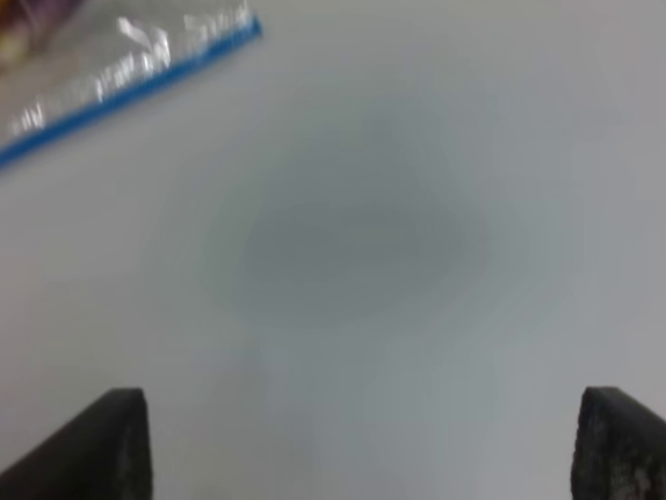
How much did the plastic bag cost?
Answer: Can't tell from the photo.
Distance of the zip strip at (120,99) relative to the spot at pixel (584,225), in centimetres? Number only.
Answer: 30.6
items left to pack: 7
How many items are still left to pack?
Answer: There are 7 items left to pack.
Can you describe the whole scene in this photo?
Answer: The view is a blurry, mostly empty pale grey-white surface with a soft shadow over its middle. A clear plastic bag with a blue strip along its edge pokes in at the top left, with something purple and yellowish showing near the corner. Two dark gripper fingers show at the bottom corners.
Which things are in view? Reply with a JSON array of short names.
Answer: ["clear plastic bag with blue edge", "pale surface", "dark gripper fingers"]
